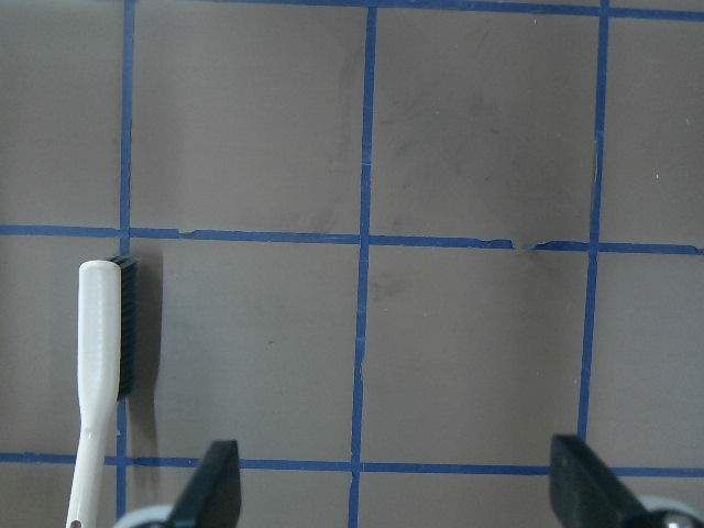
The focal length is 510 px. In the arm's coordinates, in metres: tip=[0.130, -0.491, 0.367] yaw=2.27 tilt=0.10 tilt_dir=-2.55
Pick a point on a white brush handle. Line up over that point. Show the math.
White brush handle: at (99, 275)
Spot straight below the gripper: (363, 322)
Offset right in the picture ≈ -0.242 m
Offset up in the picture ≈ 0.052 m
Picture right, in the arm's axes = (cos(yaw), sin(yaw)) = (cos(2.27), sin(2.27)) = (-0.644, 0.765)
Picture up, in the arm's axes = (-sin(yaw), cos(yaw)) = (-0.765, -0.644)
Move = offset right · picture right + offset up · picture up = -0.242 · (-0.644, 0.765) + 0.052 · (-0.765, -0.644) = (0.116, -0.219) m
Goal = tip + move = (0.130, -0.491) + (0.116, -0.219) = (0.246, -0.710) m
Distance to move = √(0.116² + (-0.219)²) = 0.248 m
Already lined up (within 0.02 m)? 0.248 ≥ 0.02, so no
